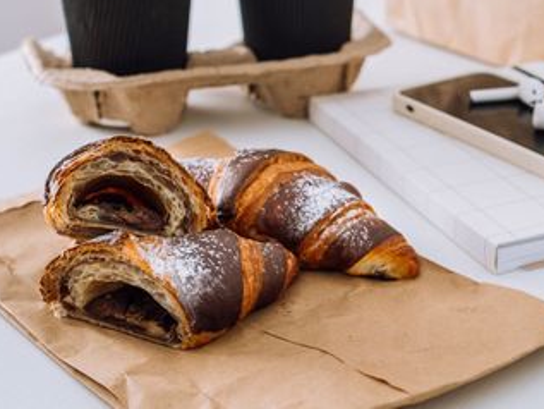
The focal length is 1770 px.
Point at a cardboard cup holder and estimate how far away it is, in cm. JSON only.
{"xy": [201, 69], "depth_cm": 102.1}
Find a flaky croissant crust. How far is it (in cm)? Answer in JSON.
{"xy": [170, 280], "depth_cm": 78.9}
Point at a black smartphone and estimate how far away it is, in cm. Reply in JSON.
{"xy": [519, 134], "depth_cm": 95.6}
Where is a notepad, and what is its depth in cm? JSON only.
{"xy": [524, 198], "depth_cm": 90.4}
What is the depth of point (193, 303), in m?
0.786
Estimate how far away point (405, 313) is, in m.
0.816
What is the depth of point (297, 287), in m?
0.842
